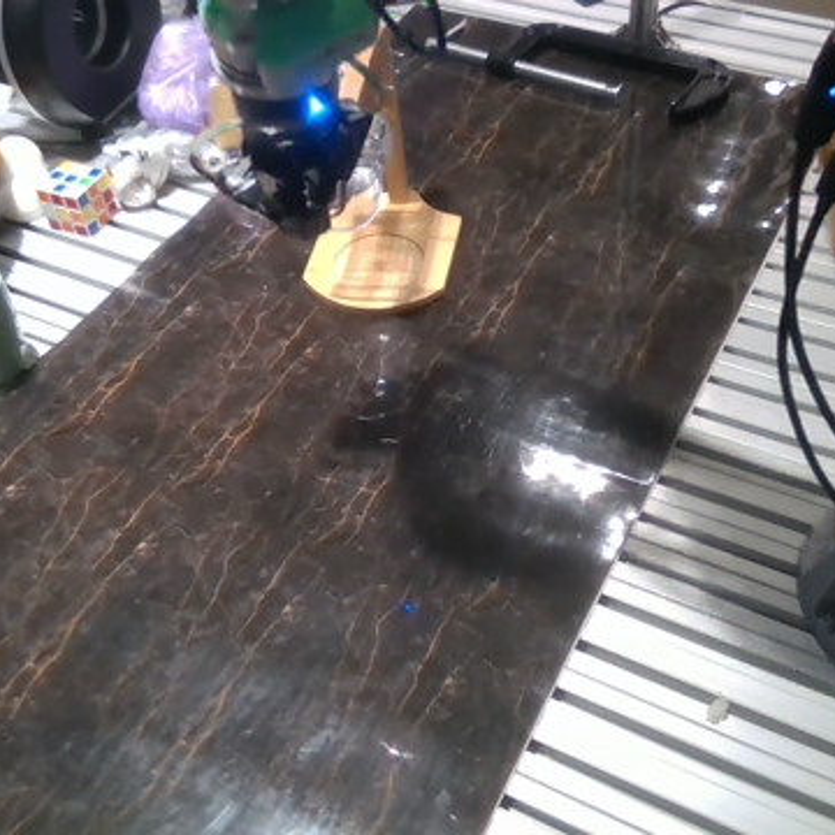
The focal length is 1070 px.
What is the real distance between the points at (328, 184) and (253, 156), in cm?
8.1
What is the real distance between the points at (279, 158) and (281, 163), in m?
0.005
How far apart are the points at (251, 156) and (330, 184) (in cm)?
8.4
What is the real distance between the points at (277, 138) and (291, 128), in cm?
1.4
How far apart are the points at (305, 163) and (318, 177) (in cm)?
1.9
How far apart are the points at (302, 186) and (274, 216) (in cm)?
3.3
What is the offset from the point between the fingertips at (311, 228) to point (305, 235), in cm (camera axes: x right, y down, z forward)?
-0.4, 0.8, -1.3
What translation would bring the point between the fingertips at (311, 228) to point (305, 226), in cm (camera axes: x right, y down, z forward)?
-0.1, 0.3, -2.6
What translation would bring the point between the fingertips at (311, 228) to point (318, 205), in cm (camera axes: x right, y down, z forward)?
1.0, -1.3, -3.0
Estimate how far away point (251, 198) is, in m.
0.79
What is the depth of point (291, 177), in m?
0.80
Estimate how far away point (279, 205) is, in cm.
82.1
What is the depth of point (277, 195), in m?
0.83
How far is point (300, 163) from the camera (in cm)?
78.7
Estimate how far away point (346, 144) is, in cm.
82.8
